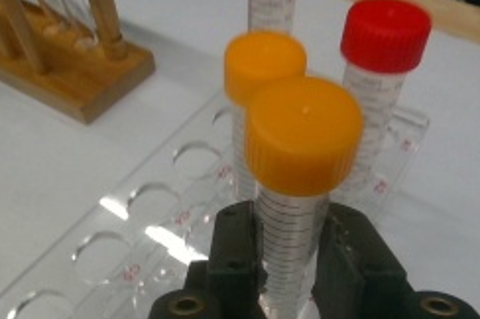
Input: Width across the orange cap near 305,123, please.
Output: 16 millimetres
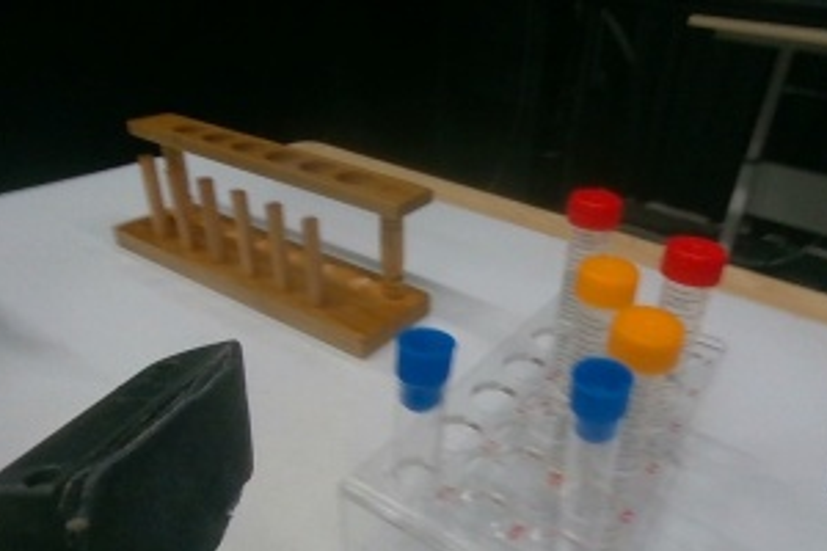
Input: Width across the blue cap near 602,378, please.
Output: 14 millimetres
